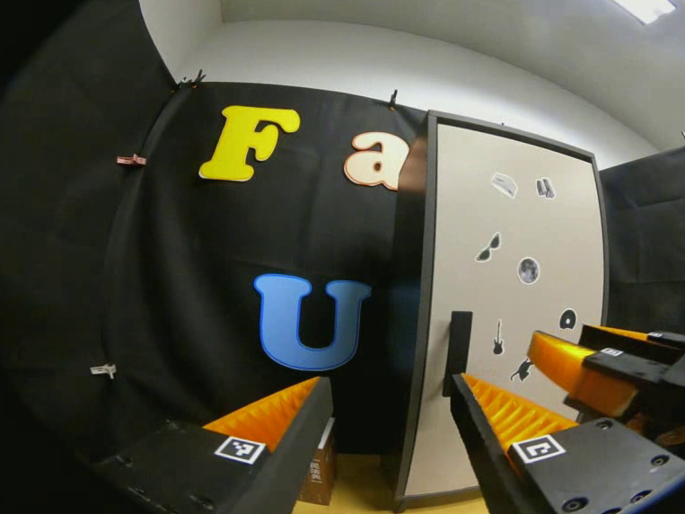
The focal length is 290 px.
(1) The surface at <576, 152> or the surface at <419, 69>, farther from camera?
Solution: the surface at <419, 69>
(2) Relative to the camera, is the surface at <485, 69> farther off than the surface at <313, 142>?
Solution: yes
(3) Find the distance between the surface at <206, 274> and the camera. (in millimeters)
Solution: 742 mm
(4) Can you tell me which is farther away, the surface at <444, 95> or the surface at <276, 363>?
Solution: the surface at <444, 95>
